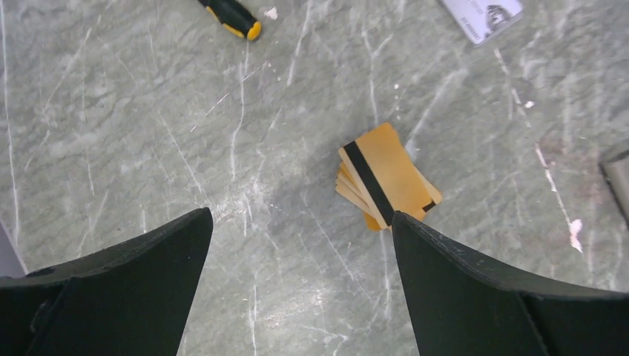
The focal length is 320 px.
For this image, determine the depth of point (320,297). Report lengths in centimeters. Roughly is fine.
approximately 31 centimetres
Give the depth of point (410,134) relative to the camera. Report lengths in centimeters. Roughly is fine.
approximately 30 centimetres
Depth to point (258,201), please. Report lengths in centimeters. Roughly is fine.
approximately 31 centimetres
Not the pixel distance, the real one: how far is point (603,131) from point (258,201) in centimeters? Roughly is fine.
approximately 34 centimetres
